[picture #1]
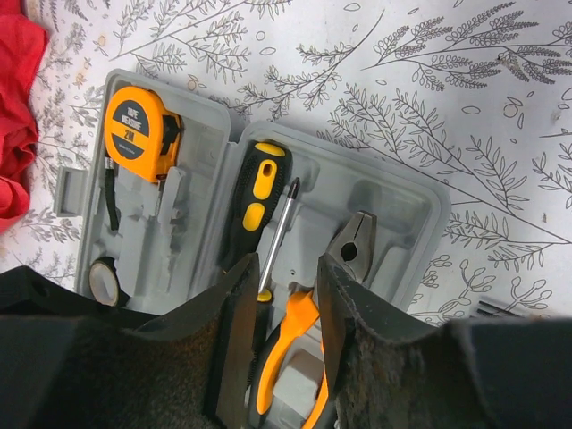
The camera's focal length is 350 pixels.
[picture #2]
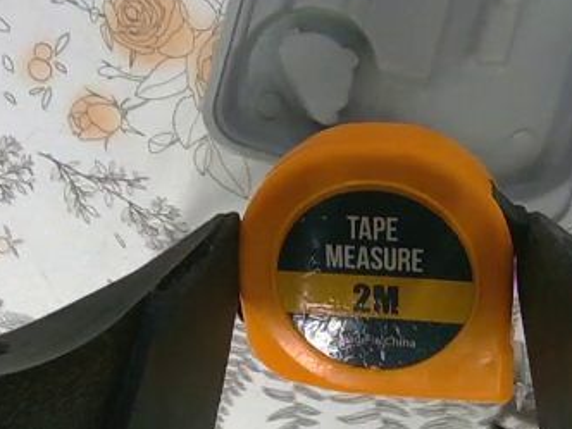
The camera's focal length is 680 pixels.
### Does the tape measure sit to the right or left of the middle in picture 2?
Right

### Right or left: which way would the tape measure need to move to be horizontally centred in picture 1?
Right

